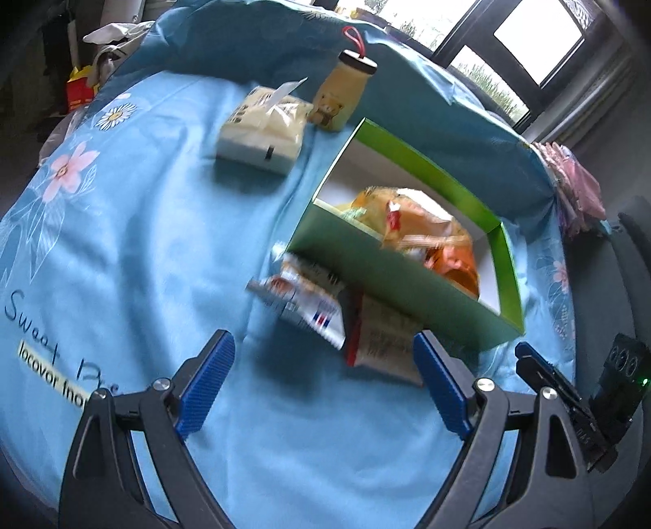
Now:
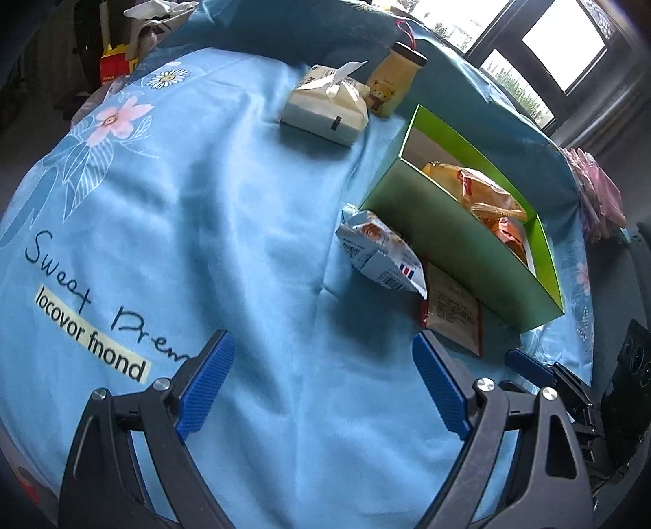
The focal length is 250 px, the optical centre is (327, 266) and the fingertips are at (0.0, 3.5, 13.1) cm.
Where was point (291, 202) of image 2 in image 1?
[219, 250]
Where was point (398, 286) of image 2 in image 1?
[316, 334]
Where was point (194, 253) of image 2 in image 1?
[132, 312]
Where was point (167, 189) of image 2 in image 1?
[108, 248]
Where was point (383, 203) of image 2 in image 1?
[307, 244]
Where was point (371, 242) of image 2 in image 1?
[280, 297]
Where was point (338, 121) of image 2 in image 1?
[271, 152]
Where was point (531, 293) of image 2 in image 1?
[485, 318]
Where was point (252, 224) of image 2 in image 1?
[178, 281]
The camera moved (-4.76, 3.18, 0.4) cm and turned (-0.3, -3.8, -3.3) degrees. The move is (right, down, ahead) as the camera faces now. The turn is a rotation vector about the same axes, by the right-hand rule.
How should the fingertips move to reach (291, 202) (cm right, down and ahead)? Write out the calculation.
Same point in image 1: (219, 250)
Lens distortion: too large to triangulate
Depth ≈ 19.1 cm
Right of the camera = (x - centre x) * depth / focal length = (291 - 327) * 19.1 / 250 = -2.8 cm
Down from the camera = (y - centre y) * depth / focal length = (202 - 266) * 19.1 / 250 = -4.9 cm
From the fingertips = (right, down, depth) - fingertips = (-2.8, -4.9, 19.1) - (0.0, 3.5, 13.1) = (-2.8, -8.4, 6.0) cm
Would closing now pinch that exact spot? no
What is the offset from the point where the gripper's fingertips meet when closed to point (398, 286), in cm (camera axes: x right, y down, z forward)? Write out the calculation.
Same point in image 1: (316, 334)
Lens distortion: small
With the camera's turn undone = (316, 334) rotated by (0.3, 3.8, 3.3) degrees = (329, 332)
Shift in x = 329 - 398 = -69 px
Pixels from centre = 329 - 327 = 2 px
Depth = (focal length * move right - pixels from centre * move ahead) / shift = (250 * (-4.76) - 2 * 0.4) / (-69) = (-1190 - 0.8) / (-69) = -1190.8 / (-69) = 17.3 cm
Right of the camera ≈ 5.1 cm
Down from the camera ≈ 1.5 cm
From the fingertips = (right, down, depth) - fingertips = (5.1, 1.5, 17.3) - (0.0, 3.5, 13.1) = (5.1, -2.0, 4.2) cm
Would closing now pinch that exact spot? no
